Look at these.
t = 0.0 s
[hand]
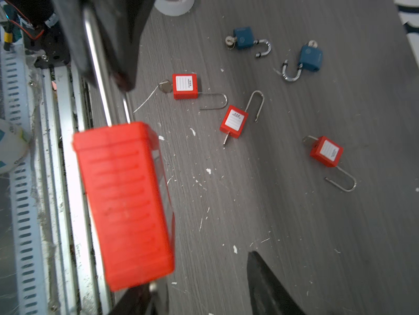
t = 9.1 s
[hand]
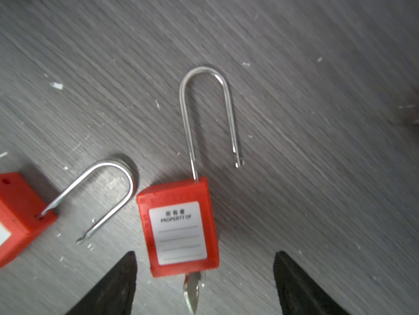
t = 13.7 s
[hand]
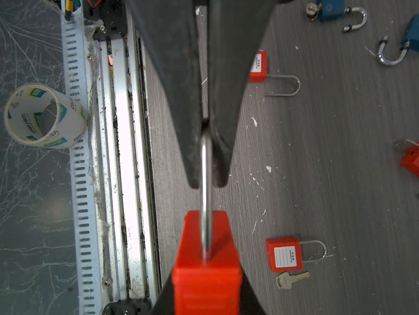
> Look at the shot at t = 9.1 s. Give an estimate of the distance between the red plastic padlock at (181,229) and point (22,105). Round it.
~12 centimeters
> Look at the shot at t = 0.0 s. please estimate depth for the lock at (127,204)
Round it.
Looks like 5 centimeters.
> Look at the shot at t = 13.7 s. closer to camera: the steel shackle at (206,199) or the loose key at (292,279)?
Going with the steel shackle.
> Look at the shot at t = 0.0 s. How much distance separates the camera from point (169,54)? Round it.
The depth is 36 centimeters.
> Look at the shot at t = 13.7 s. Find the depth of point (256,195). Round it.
Around 28 centimeters.
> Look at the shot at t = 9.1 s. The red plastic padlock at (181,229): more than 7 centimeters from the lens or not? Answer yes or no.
Yes
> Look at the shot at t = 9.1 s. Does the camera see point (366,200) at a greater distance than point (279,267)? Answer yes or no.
Yes
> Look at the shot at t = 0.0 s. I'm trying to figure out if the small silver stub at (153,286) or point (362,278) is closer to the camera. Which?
Should be the small silver stub at (153,286).
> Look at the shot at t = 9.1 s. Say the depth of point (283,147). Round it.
Around 11 centimeters.
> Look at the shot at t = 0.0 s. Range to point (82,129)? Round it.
Depth: 32 centimeters.
